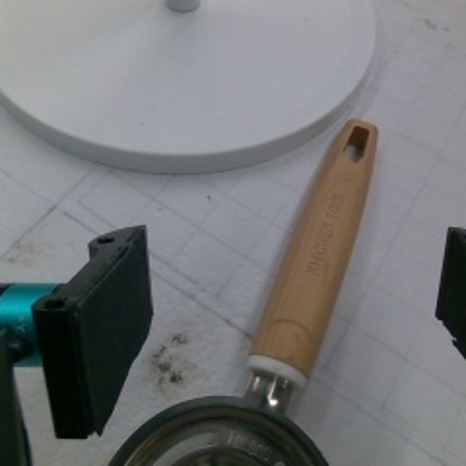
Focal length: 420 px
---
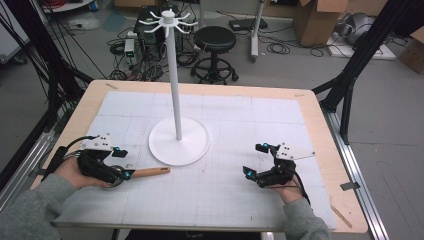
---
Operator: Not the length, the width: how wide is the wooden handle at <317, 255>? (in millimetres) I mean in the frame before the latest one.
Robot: approx. 22 mm
